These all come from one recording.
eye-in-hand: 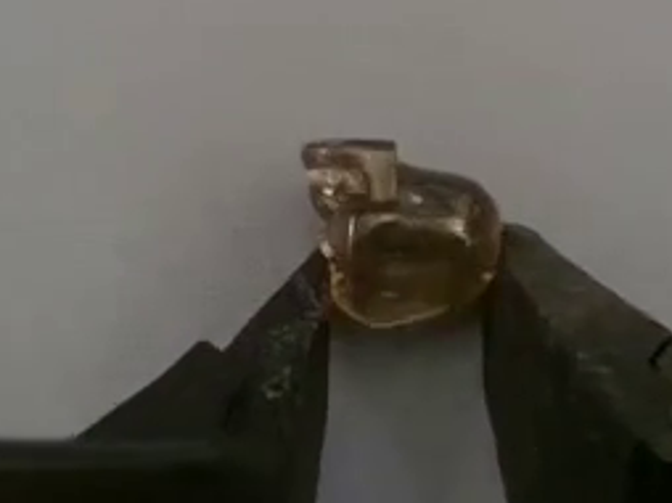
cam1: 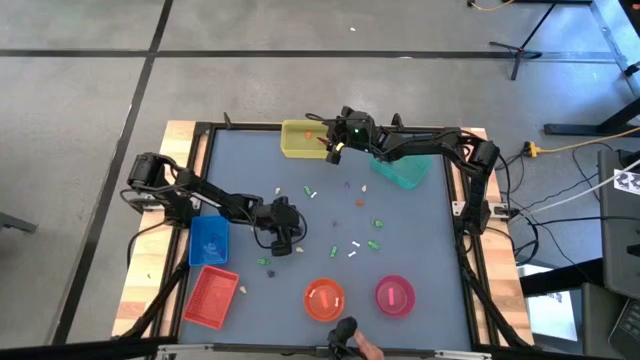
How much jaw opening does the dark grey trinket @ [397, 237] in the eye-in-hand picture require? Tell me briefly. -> roughly 2.1 cm
